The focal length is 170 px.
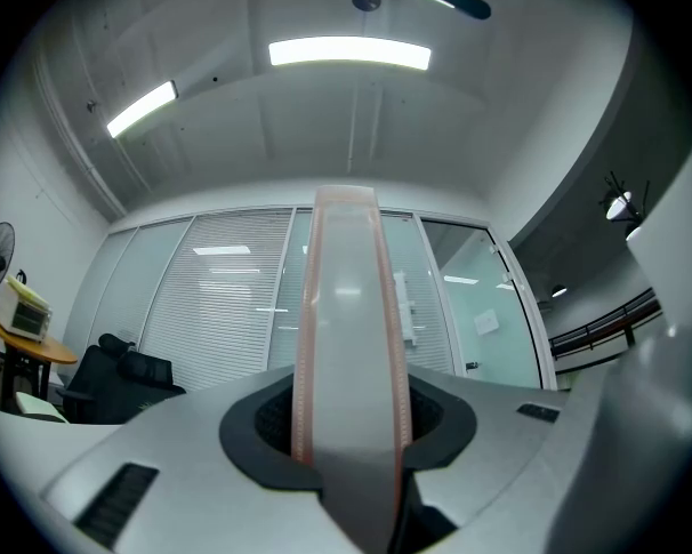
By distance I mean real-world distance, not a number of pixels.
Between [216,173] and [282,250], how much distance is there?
1907 millimetres

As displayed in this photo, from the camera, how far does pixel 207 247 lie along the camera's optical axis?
3.953 ft

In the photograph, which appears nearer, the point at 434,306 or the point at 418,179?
the point at 434,306

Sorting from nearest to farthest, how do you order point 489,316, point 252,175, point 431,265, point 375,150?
point 431,265 < point 489,316 < point 252,175 < point 375,150

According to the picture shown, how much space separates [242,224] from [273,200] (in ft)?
1.247

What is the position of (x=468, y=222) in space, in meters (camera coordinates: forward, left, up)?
(1.521, -1.264, 0.568)

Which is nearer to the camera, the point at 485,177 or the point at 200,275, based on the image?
the point at 200,275

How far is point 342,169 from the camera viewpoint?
1808 millimetres

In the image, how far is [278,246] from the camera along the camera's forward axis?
1233mm

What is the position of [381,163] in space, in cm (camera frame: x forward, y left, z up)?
(192.1, -45.2, 142.1)

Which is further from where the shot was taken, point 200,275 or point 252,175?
point 252,175

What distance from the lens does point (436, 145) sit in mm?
1841

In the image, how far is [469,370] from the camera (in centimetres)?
158.5

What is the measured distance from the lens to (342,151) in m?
1.972

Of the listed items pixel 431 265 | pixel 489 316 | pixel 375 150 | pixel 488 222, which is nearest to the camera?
pixel 431 265

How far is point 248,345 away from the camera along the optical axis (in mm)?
864

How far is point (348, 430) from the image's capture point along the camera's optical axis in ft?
0.200

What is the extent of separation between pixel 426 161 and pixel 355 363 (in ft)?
9.163

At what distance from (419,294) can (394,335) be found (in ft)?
3.691

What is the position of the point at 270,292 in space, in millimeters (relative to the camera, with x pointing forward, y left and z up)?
(1037, 481, -101)

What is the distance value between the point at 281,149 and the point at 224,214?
1.243 meters

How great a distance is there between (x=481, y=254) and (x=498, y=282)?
326 mm

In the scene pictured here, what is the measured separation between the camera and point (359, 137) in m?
1.815
